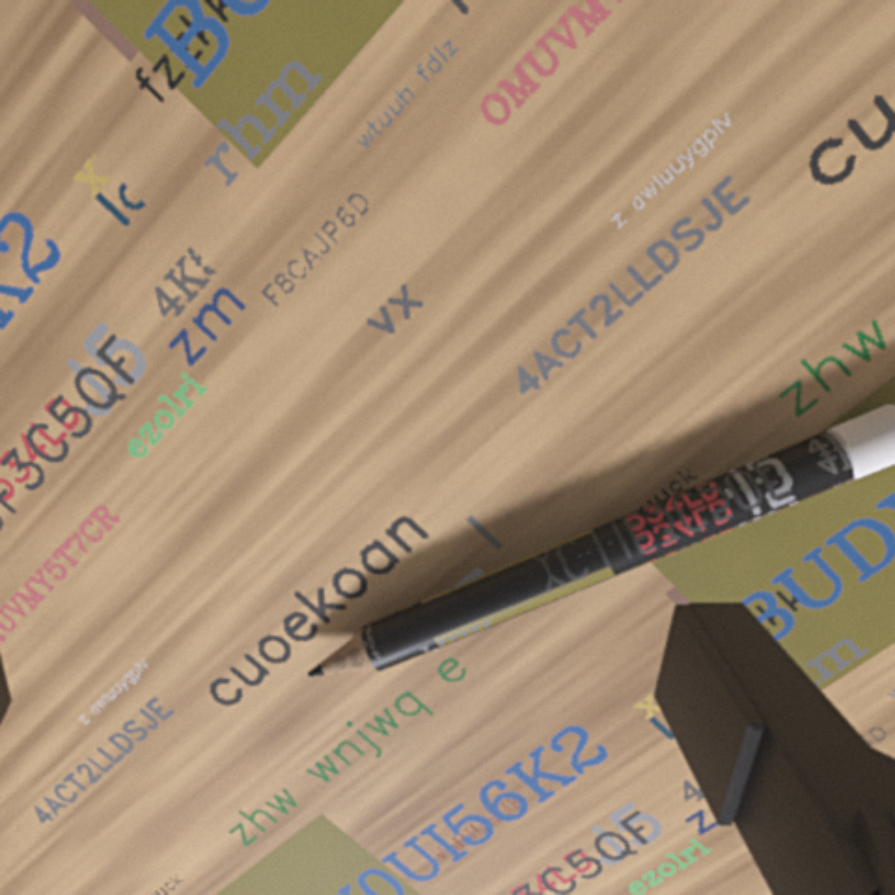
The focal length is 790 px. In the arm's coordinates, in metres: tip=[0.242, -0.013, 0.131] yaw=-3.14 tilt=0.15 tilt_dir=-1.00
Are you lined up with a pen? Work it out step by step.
Pen: at (634, 539)
Spot straight below the gripper: (359, 445)
Offset right in the image: about 0.056 m
Offset up in the image: about -0.015 m
Image right, in the arm's axes = (cos(yaw), sin(yaw)) = (cos(-3.14), sin(-3.14)) = (-1.000, -0.002)
Image up, in the arm's axes = (-sin(yaw), cos(yaw)) = (0.002, -1.000)
Move = offset right * image right + offset up * image up = 0.056 * (-1.000, -0.002) + (-0.015) * (0.002, -1.000) = (-0.056, 0.015) m
New position = tip + move = (0.242, -0.013) + (-0.056, 0.015) = (0.186, 0.002) m
Distance to move = sqrt((-0.056)^2 + 0.015^2) = 0.058 m
Lined up (within 0.02 m)? 0.058 >= 0.02, so no
